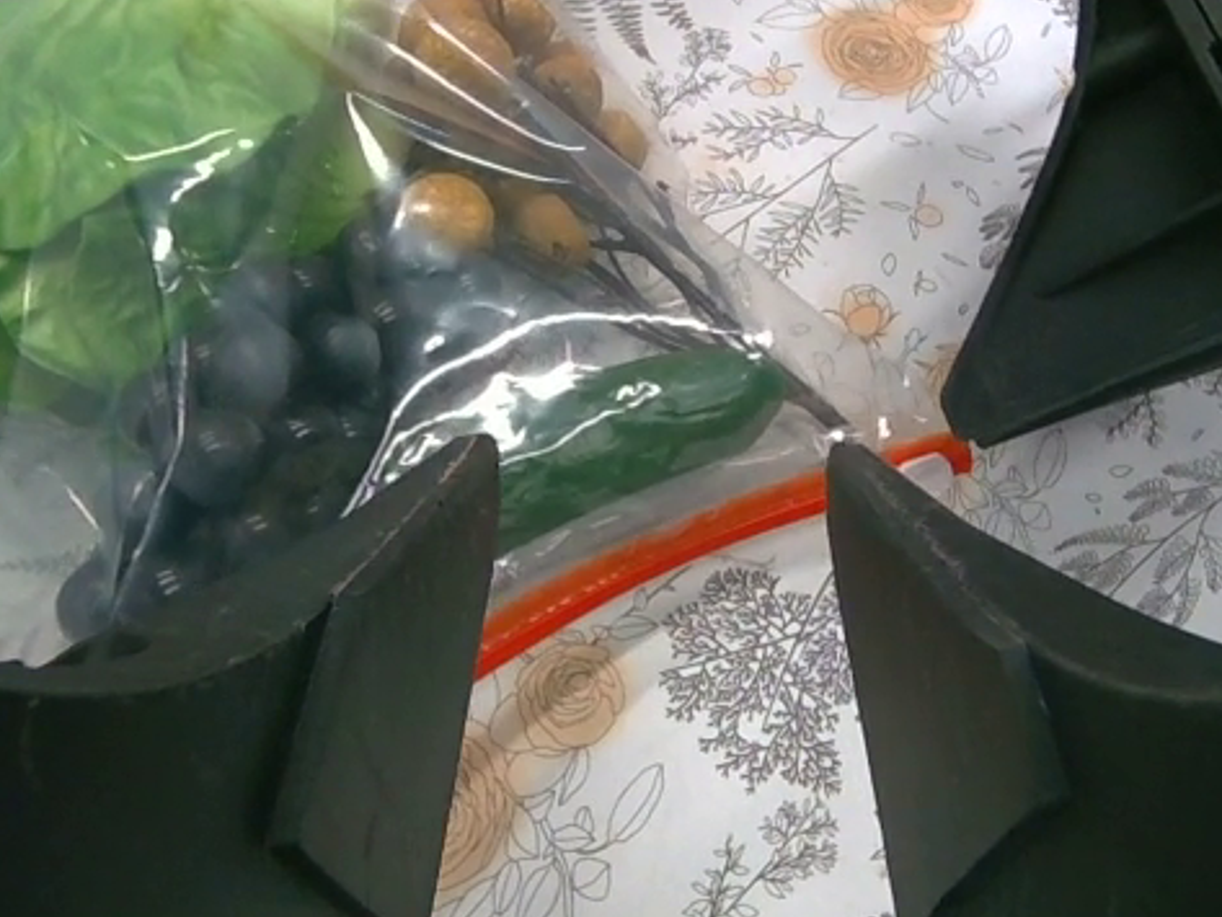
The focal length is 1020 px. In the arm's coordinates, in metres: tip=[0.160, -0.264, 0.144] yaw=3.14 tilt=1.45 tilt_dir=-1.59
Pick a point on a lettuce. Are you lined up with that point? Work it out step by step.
Lettuce: at (99, 102)
Going straight down, the gripper lands at: (617, 684)
Error right in the picture ≈ -0.117 m
Error up in the picture ≈ 0.091 m
Picture right, in the arm's axes = (cos(yaw), sin(yaw)) = (cos(3.14), sin(3.14)) = (-1.000, 0.002)
Picture up, in the arm's axes = (-sin(yaw), cos(yaw)) = (-0.002, -1.000)
Move = error right × picture right + error up × picture up = -0.117 × (-1.000, 0.002) + 0.091 × (-0.002, -1.000) = (0.117, -0.091) m
Goal = tip + move = (0.160, -0.264) + (0.117, -0.091) = (0.277, -0.355) m
Distance to move = √(0.117² + (-0.091)²) = 0.148 m
Lined up (within 0.02 m)? 0.148 ≥ 0.02, so no
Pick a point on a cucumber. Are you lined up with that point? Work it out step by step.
Cucumber: at (626, 440)
Going straight down, the gripper lands at: (617, 684)
Error right in the picture ≈ -0.002 m
Error up in the picture ≈ 0.037 m
Picture right, in the arm's axes = (cos(yaw), sin(yaw)) = (cos(3.14), sin(3.14)) = (-1.000, 0.002)
Picture up, in the arm's axes = (-sin(yaw), cos(yaw)) = (-0.002, -1.000)
Move = error right × picture right + error up × picture up = -0.002 × (-1.000, 0.002) + 0.037 × (-0.002, -1.000) = (0.002, -0.037) m
Goal = tip + move = (0.160, -0.264) + (0.002, -0.037) = (0.162, -0.301) m
Distance to move = √(0.002² + (-0.037)²) = 0.037 m
Lined up (within 0.02 m)? 0.037 ≥ 0.02, so no
